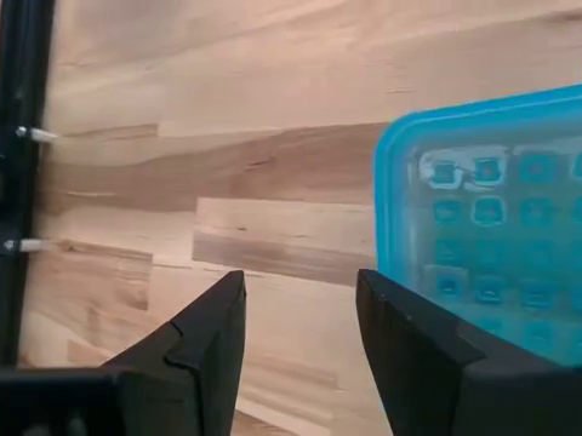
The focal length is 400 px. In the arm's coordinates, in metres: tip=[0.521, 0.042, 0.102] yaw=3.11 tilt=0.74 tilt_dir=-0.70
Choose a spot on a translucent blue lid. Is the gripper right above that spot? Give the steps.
Translucent blue lid: at (513, 173)
Going straight down, the gripper lands at: (413, 270)
Error right in the picture: about 0.044 m
Error up in the picture: about 0.044 m
Picture right, in the arm's axes = (cos(yaw), sin(yaw)) = (cos(3.11), sin(3.11)) = (-1.000, 0.032)
Picture up, in the arm's axes = (-sin(yaw), cos(yaw)) = (-0.032, -1.000)
Move = error right * picture right + error up * picture up = 0.044 * (-1.000, 0.032) + 0.044 * (-0.032, -1.000) = (-0.045, -0.043) m
Goal = tip + move = (0.521, 0.042) + (-0.045, -0.043) = (0.476, -0.001) m
Length of the move = sqrt((-0.045)^2 + (-0.043)^2) = 0.062 m
Lined up (within 0.02 m)? 0.062 >= 0.02, so no
